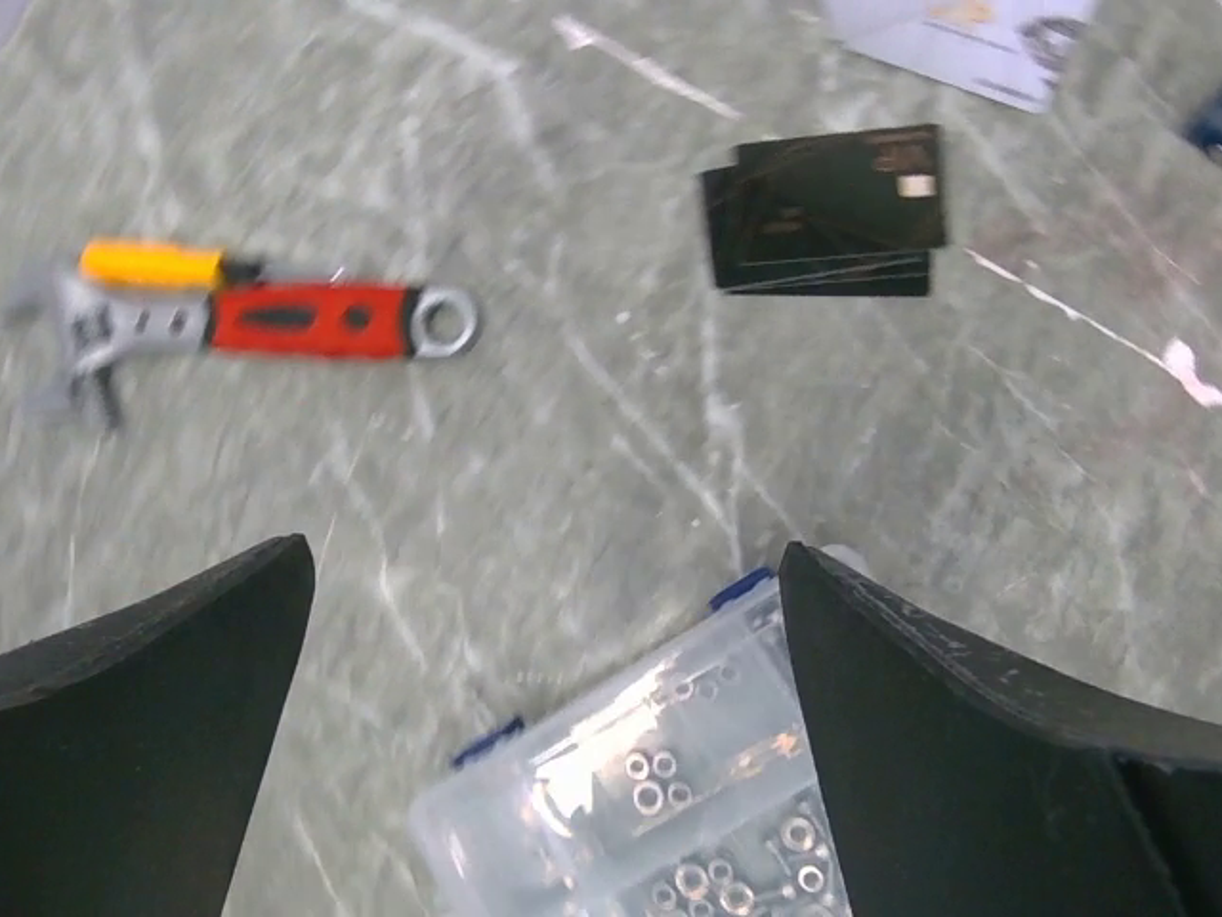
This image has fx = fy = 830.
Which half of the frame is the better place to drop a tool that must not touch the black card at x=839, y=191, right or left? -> Left
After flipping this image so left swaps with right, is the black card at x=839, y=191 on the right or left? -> Left
